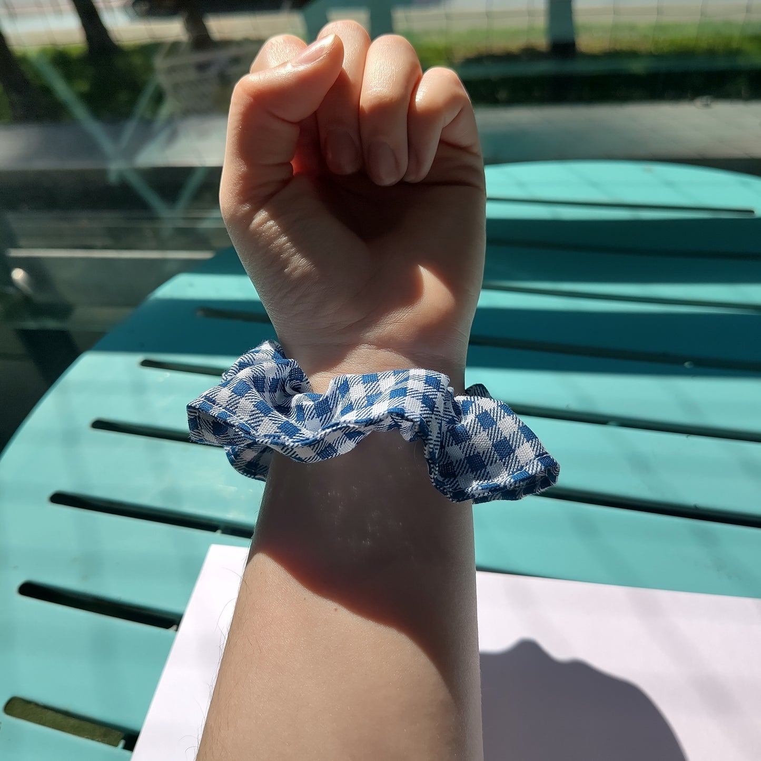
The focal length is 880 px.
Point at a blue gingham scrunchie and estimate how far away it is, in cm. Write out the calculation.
Pixel: (364, 408)
Edge pixels: (196, 398), (559, 466)
Apparent size = sqrt((559 - 196)**2 + (466 - 398)**2) = 369 px
True size ~ 11.3 cm
Distance = focal length * true size / apparent size = 880 * 11.3 / 369 = 26.9 cm
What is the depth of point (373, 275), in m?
0.31
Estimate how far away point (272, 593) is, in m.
0.26
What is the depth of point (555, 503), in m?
0.37
